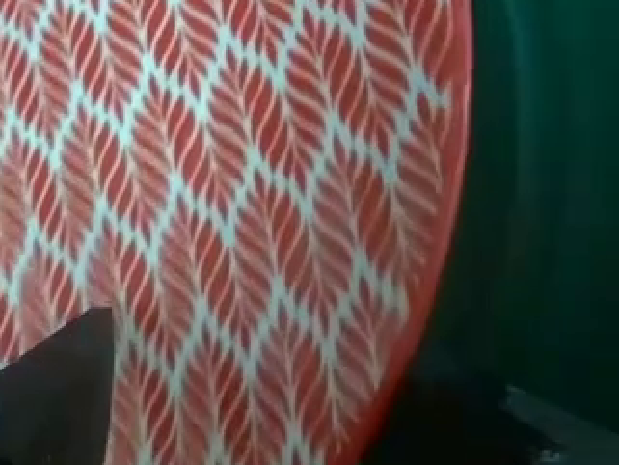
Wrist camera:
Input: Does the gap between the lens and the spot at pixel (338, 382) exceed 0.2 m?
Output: no
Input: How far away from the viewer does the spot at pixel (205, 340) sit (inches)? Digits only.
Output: 4.2
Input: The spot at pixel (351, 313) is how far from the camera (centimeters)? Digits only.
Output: 10.3
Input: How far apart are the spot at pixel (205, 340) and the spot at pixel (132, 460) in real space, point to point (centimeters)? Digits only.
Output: 2.5
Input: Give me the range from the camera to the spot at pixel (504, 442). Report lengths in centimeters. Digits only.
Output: 6.8
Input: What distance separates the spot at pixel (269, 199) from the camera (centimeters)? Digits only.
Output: 10.6
